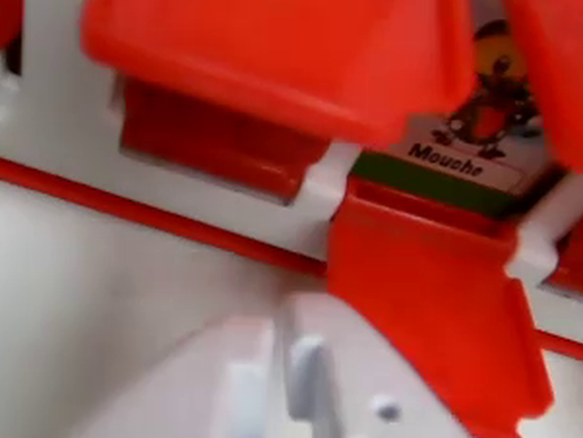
Work out how far the point at column 295, row 285 is from the camera's viewpoint. In centimeters, please. Round it.
Answer:
12 cm.
does the point at column 146, row 270 sit closer to the lens than the point at column 523, row 322 does
Answer:
No.
what is distance of the point at column 489, row 264 to the camera
In centimeters, please. Round it.
Answer:
10 cm.
Range to the point at column 92, row 303? In centimeters, please. Round it.
Answer:
11 cm.
Estimate how far from the lens the point at column 461, row 382 is. In centimeters, please. Round it.
Answer:
8 cm.
Where along the depth axis is the point at column 274, row 407, counting from the camera? In centimeters, please. Round it.
Answer:
12 cm.
